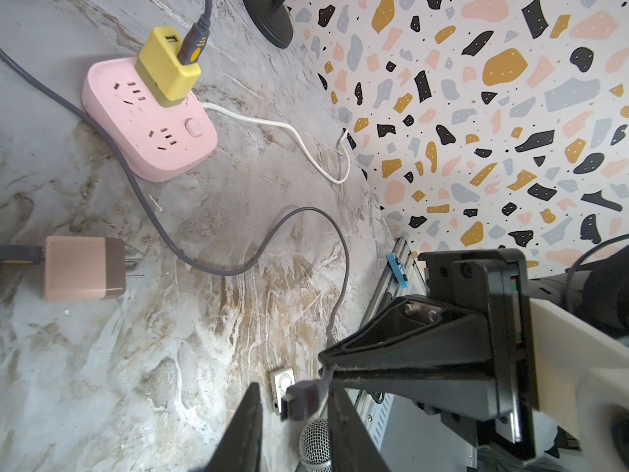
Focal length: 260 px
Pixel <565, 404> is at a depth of 0.121 m.
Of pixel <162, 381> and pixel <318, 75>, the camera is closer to pixel <162, 381>.
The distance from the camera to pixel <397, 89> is 0.604 m.
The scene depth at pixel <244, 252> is 0.310 m.
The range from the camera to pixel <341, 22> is 0.594 m.
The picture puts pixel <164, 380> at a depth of 0.209 m.
